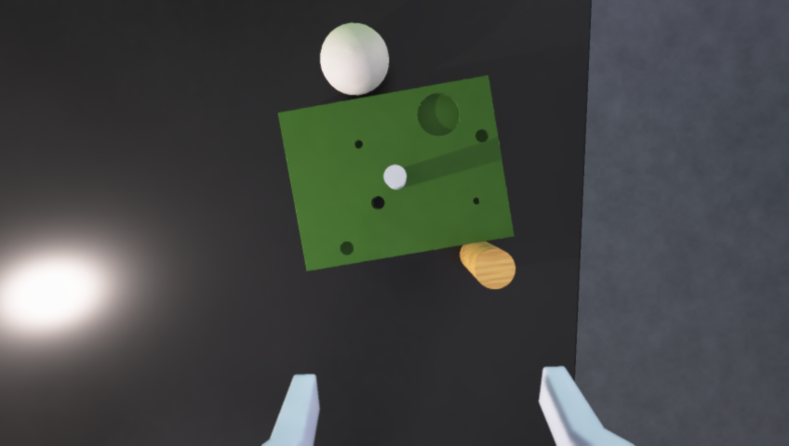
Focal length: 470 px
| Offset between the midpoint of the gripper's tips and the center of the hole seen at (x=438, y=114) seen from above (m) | 0.128 m |
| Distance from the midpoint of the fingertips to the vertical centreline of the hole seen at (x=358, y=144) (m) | 0.112 m |
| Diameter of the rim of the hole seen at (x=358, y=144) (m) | 0.007 m |
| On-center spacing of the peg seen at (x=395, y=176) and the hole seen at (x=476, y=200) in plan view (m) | 0.069 m |
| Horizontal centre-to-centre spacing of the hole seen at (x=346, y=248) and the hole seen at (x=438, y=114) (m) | 0.135 m |
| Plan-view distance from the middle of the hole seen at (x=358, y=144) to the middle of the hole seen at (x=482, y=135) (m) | 0.102 m |
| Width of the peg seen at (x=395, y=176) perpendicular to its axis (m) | 0.016 m |
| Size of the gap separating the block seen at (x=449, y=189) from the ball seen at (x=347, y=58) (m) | 0.005 m |
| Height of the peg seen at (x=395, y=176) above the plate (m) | 0.060 m |
